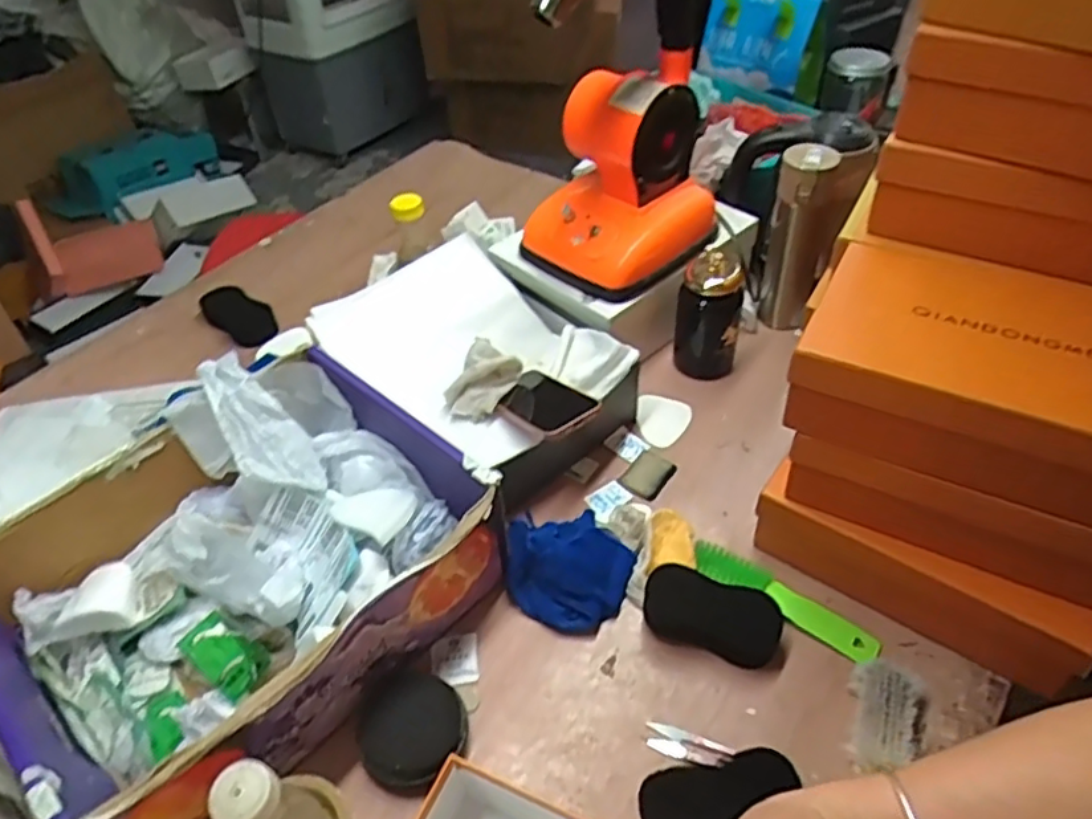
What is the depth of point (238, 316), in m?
1.108
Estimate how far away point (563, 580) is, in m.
0.749
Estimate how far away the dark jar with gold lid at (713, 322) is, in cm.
95.9
